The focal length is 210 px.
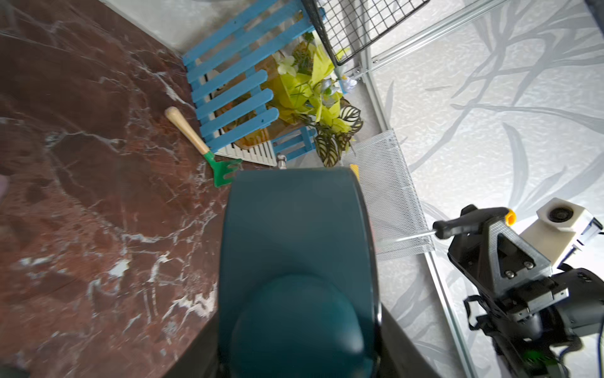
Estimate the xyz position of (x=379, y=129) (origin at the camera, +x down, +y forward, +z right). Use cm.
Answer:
(-19.0, 73.6, 27.4)

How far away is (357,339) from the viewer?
0.06m

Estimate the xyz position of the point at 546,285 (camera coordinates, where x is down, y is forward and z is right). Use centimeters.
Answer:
(10.0, 23.1, 26.9)

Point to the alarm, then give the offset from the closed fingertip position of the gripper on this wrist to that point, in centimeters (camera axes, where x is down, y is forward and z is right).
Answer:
[294, 248], offset (-3.1, -2.4, -0.2)

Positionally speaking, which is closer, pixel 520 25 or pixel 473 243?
pixel 473 243

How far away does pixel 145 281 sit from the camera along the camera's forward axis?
0.26m

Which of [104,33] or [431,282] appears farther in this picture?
[431,282]

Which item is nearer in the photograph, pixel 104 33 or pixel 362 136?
pixel 104 33

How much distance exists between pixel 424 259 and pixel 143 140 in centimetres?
78.2

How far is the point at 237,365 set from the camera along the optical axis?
6.2 cm

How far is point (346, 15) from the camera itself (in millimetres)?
512

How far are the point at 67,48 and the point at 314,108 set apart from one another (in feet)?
1.21

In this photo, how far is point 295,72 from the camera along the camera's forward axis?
41.8 centimetres

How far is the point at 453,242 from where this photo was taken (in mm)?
292

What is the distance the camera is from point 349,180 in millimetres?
84

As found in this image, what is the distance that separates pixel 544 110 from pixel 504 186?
0.718ft

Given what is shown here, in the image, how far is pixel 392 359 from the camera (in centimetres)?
6.4

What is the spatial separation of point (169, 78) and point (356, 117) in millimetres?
379

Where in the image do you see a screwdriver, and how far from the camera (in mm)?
[471, 222], 243 mm
